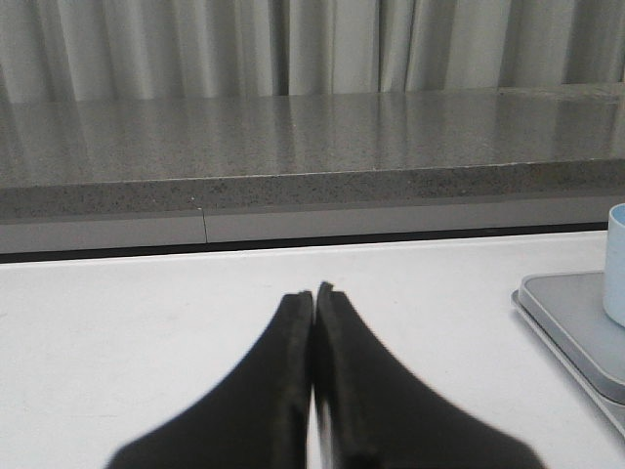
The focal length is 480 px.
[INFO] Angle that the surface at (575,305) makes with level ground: 1°
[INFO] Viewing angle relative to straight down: 65°
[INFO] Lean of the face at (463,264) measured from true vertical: 90°
